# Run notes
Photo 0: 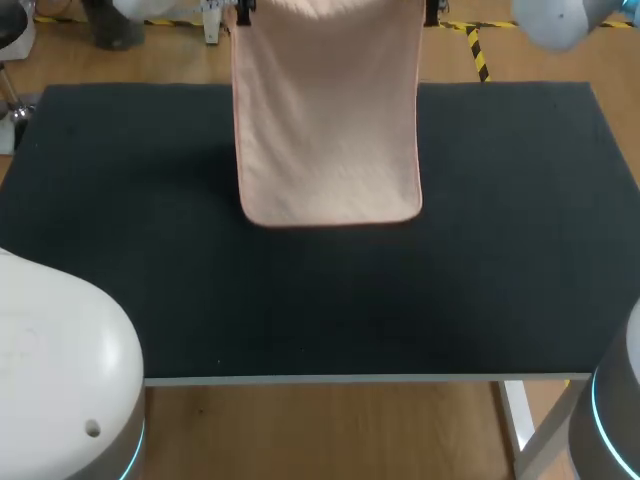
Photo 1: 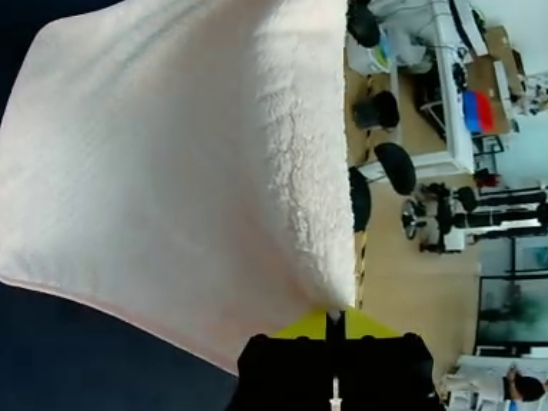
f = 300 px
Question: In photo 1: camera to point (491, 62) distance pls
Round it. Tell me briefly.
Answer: Its depth is about 2.0 m.

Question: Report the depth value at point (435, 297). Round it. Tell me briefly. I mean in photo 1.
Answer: The depth is 2.7 m.

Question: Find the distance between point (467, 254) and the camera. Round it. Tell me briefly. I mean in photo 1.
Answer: 3.5 m or so.

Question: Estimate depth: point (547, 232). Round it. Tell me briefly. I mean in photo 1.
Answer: Somewhere near 1.8 m.

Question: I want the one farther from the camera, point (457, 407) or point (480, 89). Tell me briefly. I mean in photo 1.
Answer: Farther: point (457, 407)

